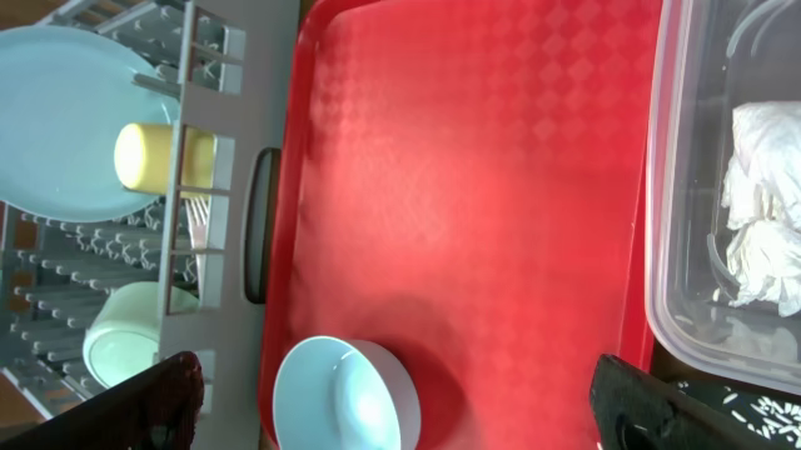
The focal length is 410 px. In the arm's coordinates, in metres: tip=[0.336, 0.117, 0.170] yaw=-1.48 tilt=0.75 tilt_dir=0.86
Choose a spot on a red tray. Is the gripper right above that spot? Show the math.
Red tray: at (454, 245)
Where the gripper would land: (557, 302)
Offset right in the picture ~ -0.068 m
Offset up in the picture ~ 0.034 m
Picture right, in the arm's axes = (cos(yaw), sin(yaw)) = (cos(-1.48), sin(-1.48)) = (0.091, -0.996)
Picture up, in the arm's axes = (-sin(yaw), cos(yaw)) = (0.996, 0.091)
Move = offset right * picture right + offset up * picture up = -0.068 * (0.091, -0.996) + 0.034 * (0.996, 0.091) = (0.028, 0.071) m
Goal = tip + move = (0.336, 0.117) + (0.028, 0.071) = (0.364, 0.188) m
Length of the move = sqrt(0.028**2 + 0.071**2) = 0.076 m
Lined up (within 0.02 m)? 0.076 >= 0.02, so no
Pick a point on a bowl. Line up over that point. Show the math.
Bowl: at (346, 404)
Where the gripper would land: (557, 302)
Offset right in the picture ~ -0.166 m
Offset up in the picture ~ -0.092 m
Picture right, in the arm's axes = (cos(yaw), sin(yaw)) = (cos(-1.48), sin(-1.48)) = (0.091, -0.996)
Picture up, in the arm's axes = (-sin(yaw), cos(yaw)) = (0.996, 0.091)
Move = offset right * picture right + offset up * picture up = -0.166 * (0.091, -0.996) + (-0.092) * (0.996, 0.091) = (-0.107, 0.157) m
Goal = tip + move = (0.336, 0.117) + (-0.107, 0.157) = (0.229, 0.274) m
Length of the move = sqrt((-0.107)**2 + 0.157**2) = 0.190 m
Lined up already (within 0.02 m)? 0.190 >= 0.02, so no
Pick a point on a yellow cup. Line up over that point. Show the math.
Yellow cup: at (143, 148)
Where the gripper would land: (557, 302)
Offset right in the picture ~ -0.295 m
Offset up in the picture ~ 0.114 m
Picture right, in the arm's axes = (cos(yaw), sin(yaw)) = (cos(-1.48), sin(-1.48)) = (0.091, -0.996)
Picture up, in the arm's axes = (-sin(yaw), cos(yaw)) = (0.996, 0.091)
Move = offset right * picture right + offset up * picture up = -0.295 * (0.091, -0.996) + 0.114 * (0.996, 0.091) = (0.087, 0.304) m
Goal = tip + move = (0.336, 0.117) + (0.087, 0.304) = (0.423, 0.421) m
Length of the move = sqrt(0.087**2 + 0.304**2) = 0.316 m
Lined up already (within 0.02 m)? 0.316 >= 0.02, so no
